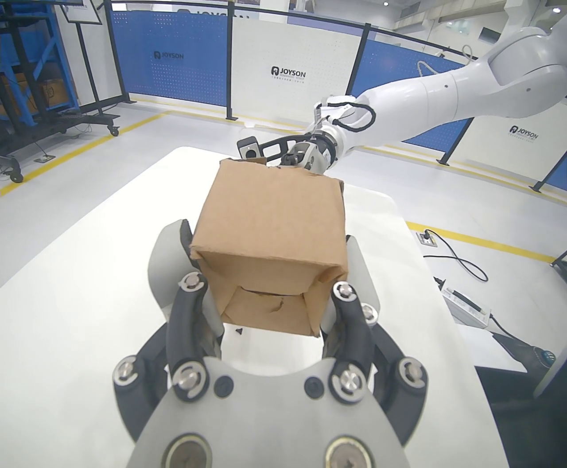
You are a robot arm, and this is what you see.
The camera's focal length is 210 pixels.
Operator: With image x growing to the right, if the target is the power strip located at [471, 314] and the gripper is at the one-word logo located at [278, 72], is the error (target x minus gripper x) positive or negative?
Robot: positive
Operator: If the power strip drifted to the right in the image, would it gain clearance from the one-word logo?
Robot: yes
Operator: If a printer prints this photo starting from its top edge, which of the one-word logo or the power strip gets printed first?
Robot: the one-word logo
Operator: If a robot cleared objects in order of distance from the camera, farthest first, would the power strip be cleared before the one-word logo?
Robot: no
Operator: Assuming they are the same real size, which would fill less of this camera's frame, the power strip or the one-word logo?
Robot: the one-word logo
